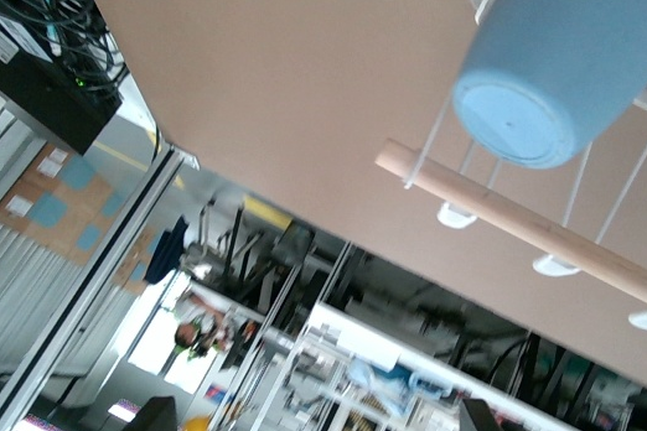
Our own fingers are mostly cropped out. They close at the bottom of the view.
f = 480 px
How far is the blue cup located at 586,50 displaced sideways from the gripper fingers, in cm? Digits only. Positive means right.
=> +8.8
